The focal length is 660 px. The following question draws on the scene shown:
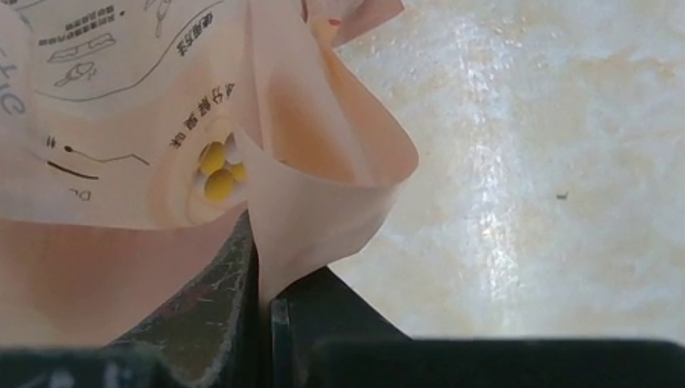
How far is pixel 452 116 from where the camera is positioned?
34.5cm

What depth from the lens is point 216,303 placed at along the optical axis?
3.63 inches

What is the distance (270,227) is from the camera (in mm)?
111

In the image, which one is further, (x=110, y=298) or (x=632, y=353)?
(x=110, y=298)

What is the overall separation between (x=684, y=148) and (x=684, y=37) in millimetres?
57

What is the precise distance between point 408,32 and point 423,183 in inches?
3.12

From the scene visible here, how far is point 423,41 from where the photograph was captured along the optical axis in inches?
13.20

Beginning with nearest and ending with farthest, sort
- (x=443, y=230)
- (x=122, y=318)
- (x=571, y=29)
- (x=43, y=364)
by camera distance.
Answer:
(x=43, y=364)
(x=122, y=318)
(x=571, y=29)
(x=443, y=230)

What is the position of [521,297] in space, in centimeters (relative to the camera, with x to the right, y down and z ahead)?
(9.6, 5.5, 37.0)

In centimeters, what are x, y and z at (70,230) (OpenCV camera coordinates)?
(-7.7, 1.0, 18.1)

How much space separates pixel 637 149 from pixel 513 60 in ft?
0.262

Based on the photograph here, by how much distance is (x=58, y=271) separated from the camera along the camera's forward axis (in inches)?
6.94

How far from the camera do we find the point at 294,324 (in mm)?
86

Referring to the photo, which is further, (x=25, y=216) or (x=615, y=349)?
(x=25, y=216)

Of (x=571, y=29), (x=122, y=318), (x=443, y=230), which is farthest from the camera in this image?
(x=443, y=230)

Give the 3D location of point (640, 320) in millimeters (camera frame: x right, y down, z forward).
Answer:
(160, 67, 375)

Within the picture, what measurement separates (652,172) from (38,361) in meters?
0.367

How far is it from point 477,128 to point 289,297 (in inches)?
10.49

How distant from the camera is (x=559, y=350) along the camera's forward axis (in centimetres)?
3.6

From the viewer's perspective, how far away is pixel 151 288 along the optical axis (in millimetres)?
177

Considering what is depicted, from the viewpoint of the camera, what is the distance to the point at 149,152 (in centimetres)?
19.5

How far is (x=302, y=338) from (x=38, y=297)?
4.67 inches
